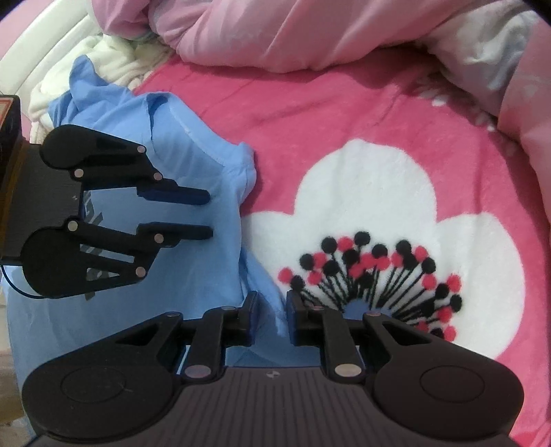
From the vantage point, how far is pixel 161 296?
7.18 inches

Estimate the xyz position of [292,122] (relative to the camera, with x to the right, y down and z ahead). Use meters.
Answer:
(0.016, -0.094, 0.204)

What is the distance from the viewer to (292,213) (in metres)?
0.175

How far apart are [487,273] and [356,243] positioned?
93 mm

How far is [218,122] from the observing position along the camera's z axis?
0.768 feet

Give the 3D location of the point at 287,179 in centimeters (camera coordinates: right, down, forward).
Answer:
(0.9, -3.9, 18.6)

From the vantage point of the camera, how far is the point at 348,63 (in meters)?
0.199

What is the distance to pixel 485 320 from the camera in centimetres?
11.0

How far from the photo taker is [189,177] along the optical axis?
21.5 centimetres

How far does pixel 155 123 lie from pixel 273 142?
167mm

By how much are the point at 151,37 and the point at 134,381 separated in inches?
22.73

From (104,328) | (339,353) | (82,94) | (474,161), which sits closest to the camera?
(339,353)

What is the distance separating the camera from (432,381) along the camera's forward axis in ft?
0.155

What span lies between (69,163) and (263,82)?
202 mm

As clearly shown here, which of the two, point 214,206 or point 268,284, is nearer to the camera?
point 268,284

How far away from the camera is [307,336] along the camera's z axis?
9.0cm

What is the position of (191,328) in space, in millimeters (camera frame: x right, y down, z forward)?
(-28, 32, 79)

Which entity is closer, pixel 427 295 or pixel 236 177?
pixel 427 295

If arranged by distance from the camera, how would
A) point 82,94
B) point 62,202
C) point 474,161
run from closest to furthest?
point 62,202
point 474,161
point 82,94

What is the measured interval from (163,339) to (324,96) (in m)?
0.219

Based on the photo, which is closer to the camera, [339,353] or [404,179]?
[339,353]

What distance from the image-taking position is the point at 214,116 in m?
0.240
